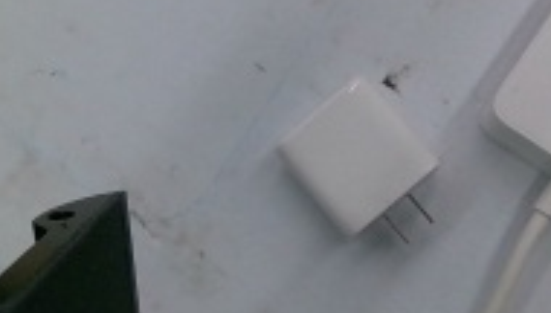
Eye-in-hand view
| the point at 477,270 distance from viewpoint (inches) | 10.0 |
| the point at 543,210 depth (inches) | 9.3 |
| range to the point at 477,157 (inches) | 10.3 |
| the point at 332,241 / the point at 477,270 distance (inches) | 2.4 |
